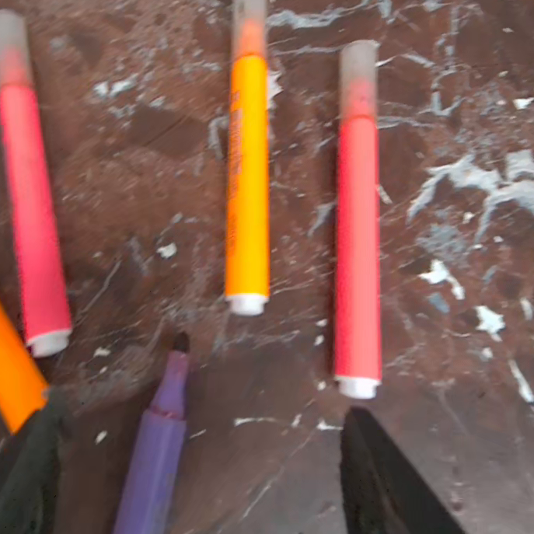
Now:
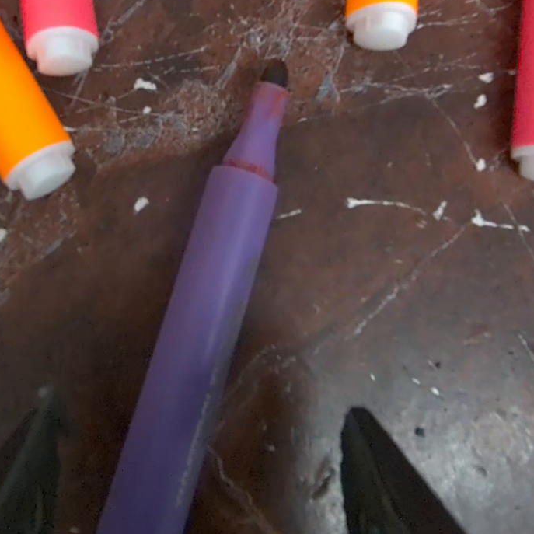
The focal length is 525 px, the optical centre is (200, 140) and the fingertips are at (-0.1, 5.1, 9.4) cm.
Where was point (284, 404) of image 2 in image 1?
out of view
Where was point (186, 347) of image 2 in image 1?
out of view
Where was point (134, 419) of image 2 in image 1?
out of view
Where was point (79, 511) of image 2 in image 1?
out of view
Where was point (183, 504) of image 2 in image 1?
out of view
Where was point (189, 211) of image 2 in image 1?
[130, 443]
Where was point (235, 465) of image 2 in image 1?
out of view
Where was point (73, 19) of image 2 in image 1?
[56, 325]
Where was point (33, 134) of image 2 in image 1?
[31, 401]
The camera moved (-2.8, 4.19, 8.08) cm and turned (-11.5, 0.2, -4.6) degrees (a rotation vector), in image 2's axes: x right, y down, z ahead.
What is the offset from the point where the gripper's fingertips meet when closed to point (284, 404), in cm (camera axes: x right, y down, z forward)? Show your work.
Match in image 1: out of view, so can't triangulate
Estimated depth ≈ 11.2 cm
Right of the camera ≈ 1.8 cm
Down from the camera ≈ 5.3 cm
Offset = (right, down, depth) - fingertips = (1.8, 5.3, 11.2) - (-0.1, 5.1, 9.4) = (1.9, 0.2, 1.8) cm
Is that point where the fingertips would close? maybe
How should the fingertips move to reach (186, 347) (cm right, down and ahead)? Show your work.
Match in image 1: out of view, so can't triangulate
Estimated depth ≈ 10.1 cm
Right of the camera ≈ -0.3 cm
Down from the camera ≈ 3.7 cm
Offset = (right, down, depth) - fingertips = (-0.3, 3.7, 10.1) - (-0.1, 5.1, 9.4) = (-0.2, -1.4, 0.7) cm
Is that point where the fingertips would close? maybe
